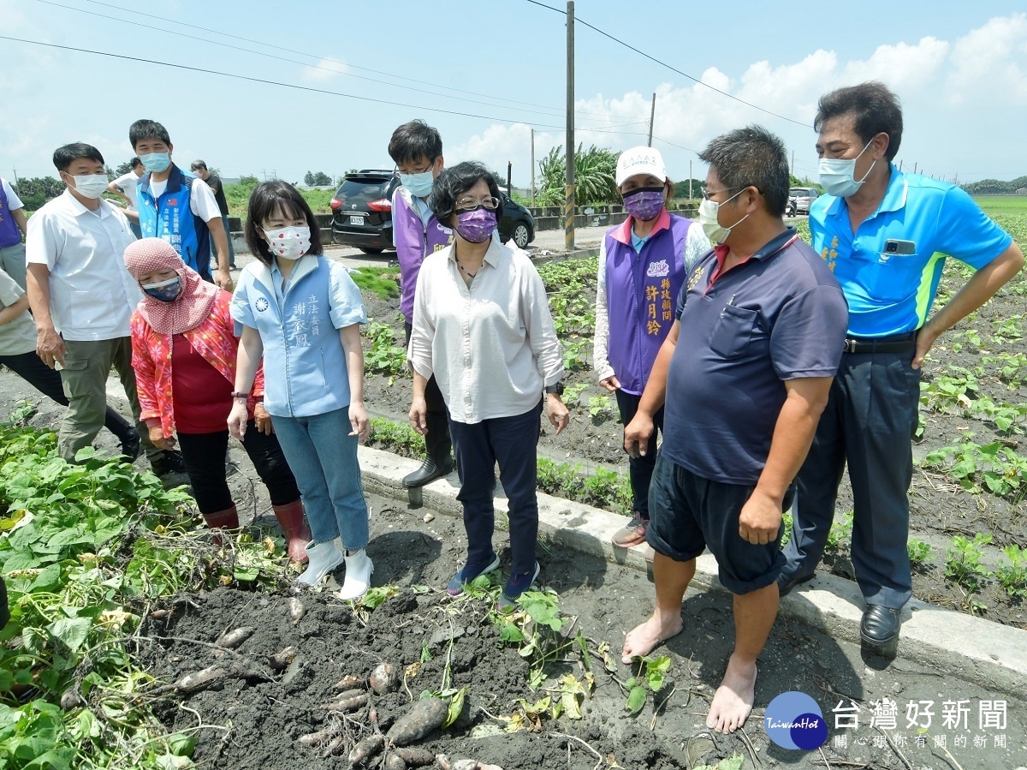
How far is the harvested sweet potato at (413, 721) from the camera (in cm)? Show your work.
Edges: (394, 744), (444, 700)
True size ≈ 22.4 cm
Size in the image = √((444 - 394)² + (744 - 700)²) = 67 px
Focal length ≈ 630 px
Depth = focal length · true size / size in the image = 630 · 22.4 / 67 = 210.6 cm
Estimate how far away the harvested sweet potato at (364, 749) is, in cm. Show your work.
Edges: (348, 763), (383, 734)
True size ≈ 14.5 cm
Size in the image = √((383 - 348)² + (763 - 734)²) = 45 px
Depth = focal length · true size / size in the image = 630 · 14.5 / 45 = 203.0 cm
